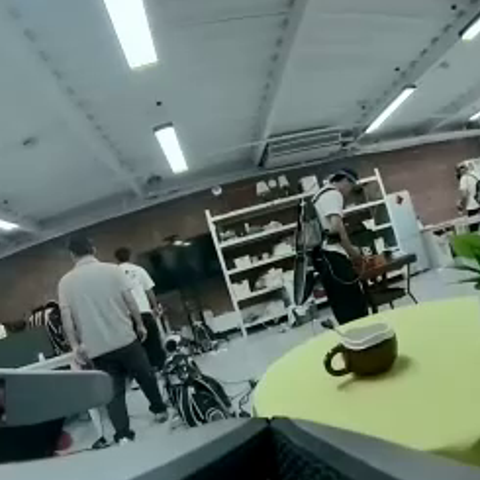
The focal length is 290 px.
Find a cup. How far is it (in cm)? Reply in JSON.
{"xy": [369, 349], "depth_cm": 43.3}
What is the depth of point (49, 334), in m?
1.76
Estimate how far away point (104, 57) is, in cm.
176.5
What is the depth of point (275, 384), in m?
0.53
